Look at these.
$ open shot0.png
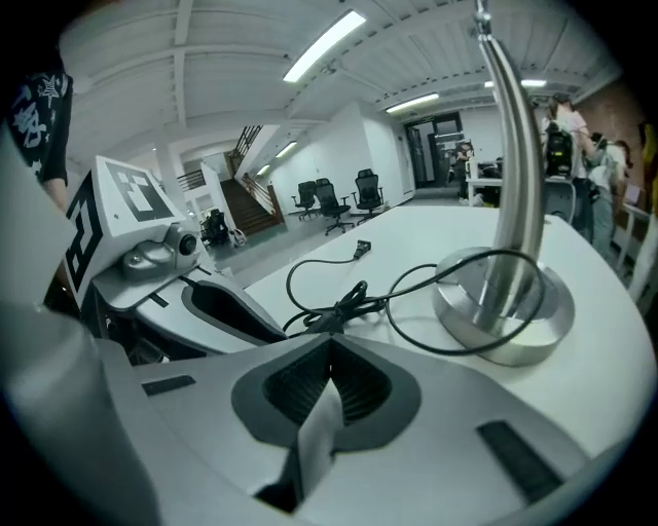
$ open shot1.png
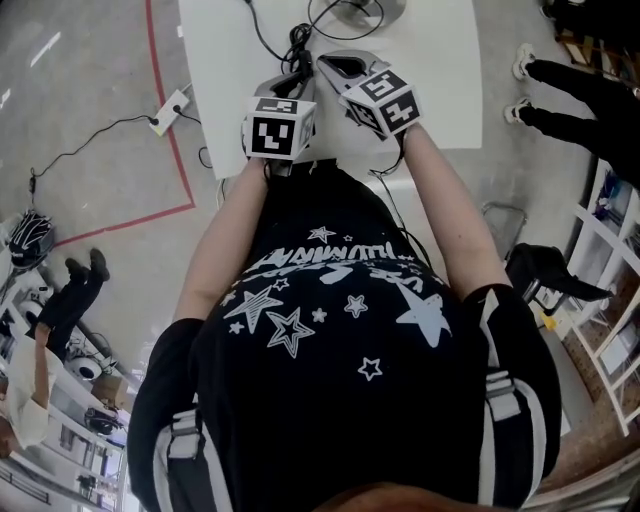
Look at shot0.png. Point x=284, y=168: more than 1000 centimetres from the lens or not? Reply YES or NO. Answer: NO.
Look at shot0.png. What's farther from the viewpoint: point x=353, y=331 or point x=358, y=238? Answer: point x=358, y=238
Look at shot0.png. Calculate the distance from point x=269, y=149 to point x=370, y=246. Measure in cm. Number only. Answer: 554.3
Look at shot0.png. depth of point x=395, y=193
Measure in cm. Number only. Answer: 387.6
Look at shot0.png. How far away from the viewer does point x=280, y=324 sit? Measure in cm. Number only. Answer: 17.9
